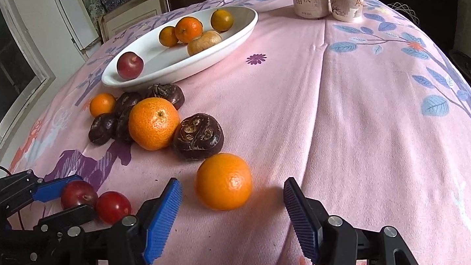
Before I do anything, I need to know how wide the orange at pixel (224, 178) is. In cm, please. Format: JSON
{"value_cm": 3.4}
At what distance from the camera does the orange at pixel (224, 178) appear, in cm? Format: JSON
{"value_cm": 11.2}
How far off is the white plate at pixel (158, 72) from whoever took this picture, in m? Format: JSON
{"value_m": 0.186}
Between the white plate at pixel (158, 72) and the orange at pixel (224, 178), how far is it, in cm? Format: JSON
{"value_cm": 13.2}
